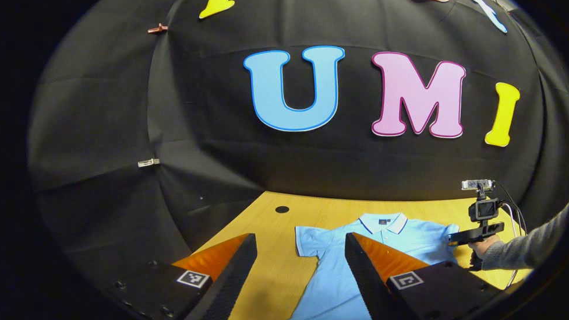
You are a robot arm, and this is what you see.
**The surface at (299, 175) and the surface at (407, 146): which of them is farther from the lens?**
surface at (299, 175)

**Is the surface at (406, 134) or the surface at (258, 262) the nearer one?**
surface at (258, 262)

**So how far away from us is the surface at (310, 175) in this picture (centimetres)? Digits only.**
70.3

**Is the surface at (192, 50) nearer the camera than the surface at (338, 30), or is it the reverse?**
surface at (338, 30)

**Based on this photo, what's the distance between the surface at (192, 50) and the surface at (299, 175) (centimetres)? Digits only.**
76.1

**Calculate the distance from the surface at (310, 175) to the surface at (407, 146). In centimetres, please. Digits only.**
37.7

